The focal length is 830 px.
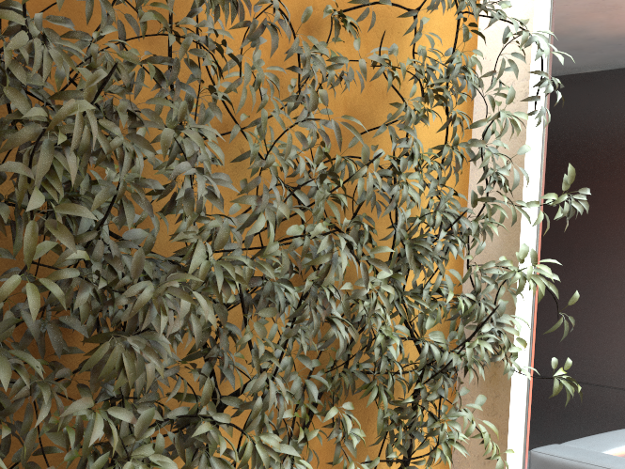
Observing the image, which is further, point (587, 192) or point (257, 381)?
point (587, 192)

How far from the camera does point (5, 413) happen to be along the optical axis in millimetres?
1572

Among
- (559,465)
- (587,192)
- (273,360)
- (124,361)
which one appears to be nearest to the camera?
(124,361)

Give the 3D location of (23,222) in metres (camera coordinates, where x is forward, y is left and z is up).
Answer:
(1.75, 0.60, 0.03)

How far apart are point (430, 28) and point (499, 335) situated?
1.17 meters

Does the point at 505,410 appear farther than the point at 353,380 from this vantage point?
Yes

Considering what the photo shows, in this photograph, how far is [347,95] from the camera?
9.29 ft

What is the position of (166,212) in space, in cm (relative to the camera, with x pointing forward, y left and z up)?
(210, 37, 5)

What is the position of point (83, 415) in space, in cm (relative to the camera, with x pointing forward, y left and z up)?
(182, 50, -40)

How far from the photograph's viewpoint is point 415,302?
9.38 feet

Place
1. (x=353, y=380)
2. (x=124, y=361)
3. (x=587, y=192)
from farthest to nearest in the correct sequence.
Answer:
1. (x=587, y=192)
2. (x=353, y=380)
3. (x=124, y=361)

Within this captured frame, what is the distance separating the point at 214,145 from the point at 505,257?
4.43ft

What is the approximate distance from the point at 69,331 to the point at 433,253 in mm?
1156

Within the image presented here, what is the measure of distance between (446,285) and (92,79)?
178cm

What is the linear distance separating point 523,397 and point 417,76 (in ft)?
4.29

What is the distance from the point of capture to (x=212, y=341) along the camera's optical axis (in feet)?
7.08

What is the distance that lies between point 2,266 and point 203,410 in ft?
1.95

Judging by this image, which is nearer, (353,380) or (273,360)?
(273,360)

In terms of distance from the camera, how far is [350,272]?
9.39ft

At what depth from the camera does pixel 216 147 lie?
7.01ft

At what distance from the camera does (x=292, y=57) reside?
8.70 feet

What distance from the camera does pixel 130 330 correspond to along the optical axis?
1.67 m

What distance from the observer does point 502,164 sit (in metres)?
3.23
